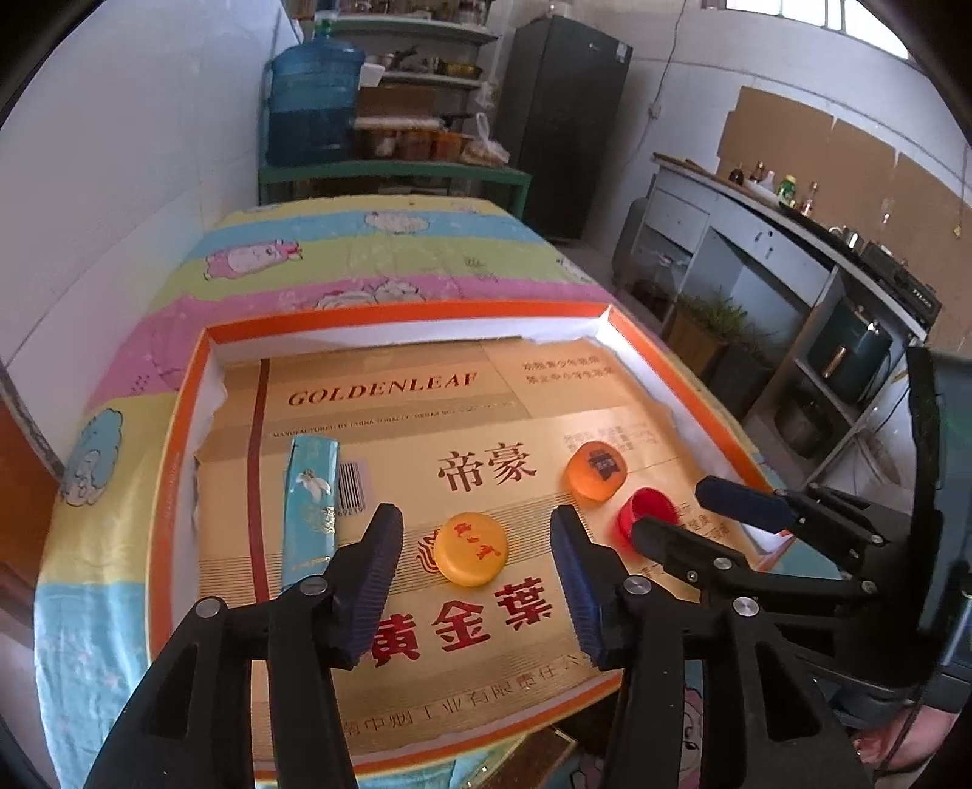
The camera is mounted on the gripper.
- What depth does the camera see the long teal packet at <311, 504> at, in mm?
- Roughly 135 millimeters.
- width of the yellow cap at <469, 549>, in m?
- Roughly 0.029 meters.
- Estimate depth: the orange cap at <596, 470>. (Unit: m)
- Around 0.176 meters.
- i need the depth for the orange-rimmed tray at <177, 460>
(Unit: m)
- 0.126 meters from the camera.
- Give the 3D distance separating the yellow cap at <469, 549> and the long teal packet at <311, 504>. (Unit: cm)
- The distance is about 6.4 centimeters.
